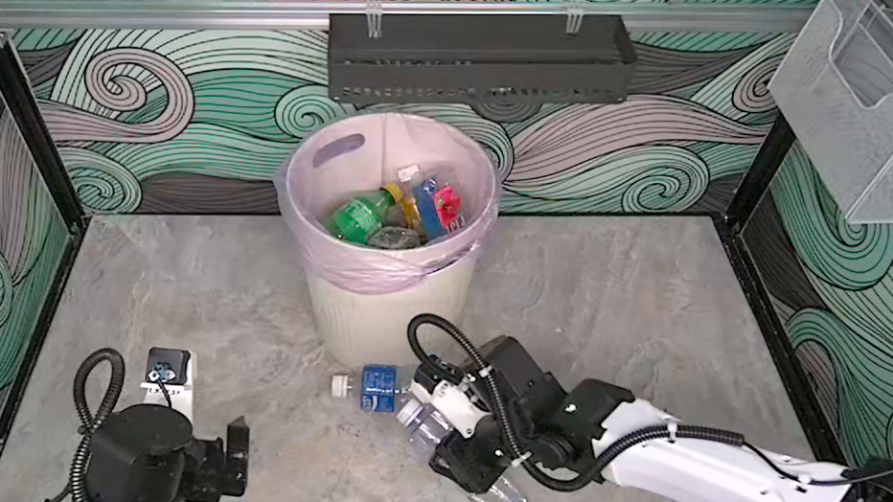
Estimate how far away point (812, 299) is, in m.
1.072
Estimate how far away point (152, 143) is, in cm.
115.5
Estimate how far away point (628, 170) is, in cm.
121.1
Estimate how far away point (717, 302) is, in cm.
112.4
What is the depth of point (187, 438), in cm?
52.5
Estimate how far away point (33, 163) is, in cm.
114.2
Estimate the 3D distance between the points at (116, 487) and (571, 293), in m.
0.820
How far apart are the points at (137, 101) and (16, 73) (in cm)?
17.2
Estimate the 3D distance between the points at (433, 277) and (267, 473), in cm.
34.9
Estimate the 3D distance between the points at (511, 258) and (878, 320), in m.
0.515
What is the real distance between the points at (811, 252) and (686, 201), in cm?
23.3
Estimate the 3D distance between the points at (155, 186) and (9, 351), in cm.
35.8
